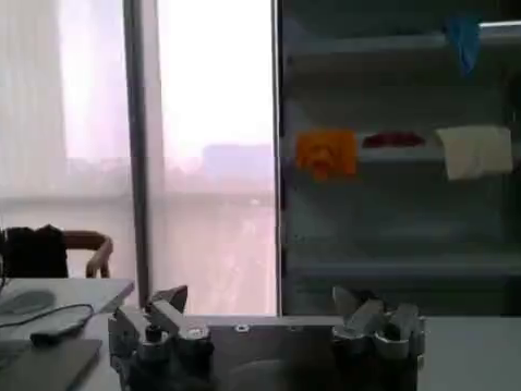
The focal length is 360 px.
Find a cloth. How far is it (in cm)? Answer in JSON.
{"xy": [476, 145], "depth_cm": 107.8}
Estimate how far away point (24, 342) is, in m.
0.518
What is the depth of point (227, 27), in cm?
167.4
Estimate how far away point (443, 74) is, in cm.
137.2
